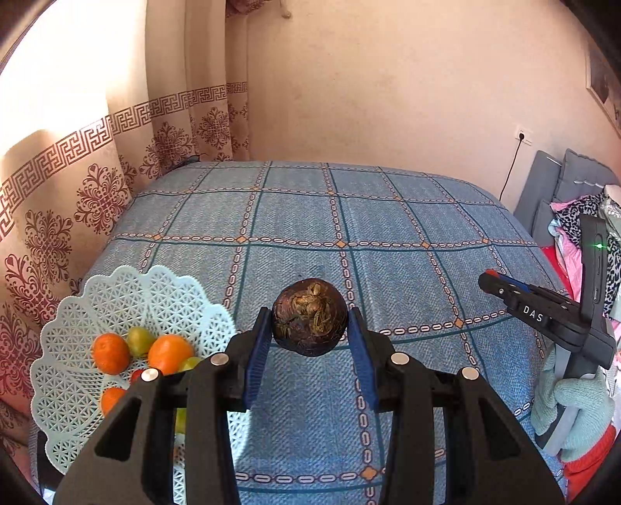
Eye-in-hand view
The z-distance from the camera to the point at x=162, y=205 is 34.9 centimeters.
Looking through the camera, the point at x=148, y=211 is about 33.3 centimeters away.
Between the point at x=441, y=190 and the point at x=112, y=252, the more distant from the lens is the point at x=441, y=190.
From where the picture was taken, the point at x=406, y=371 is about 7.1 centimeters away.
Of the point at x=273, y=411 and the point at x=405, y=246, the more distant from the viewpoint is the point at x=405, y=246.
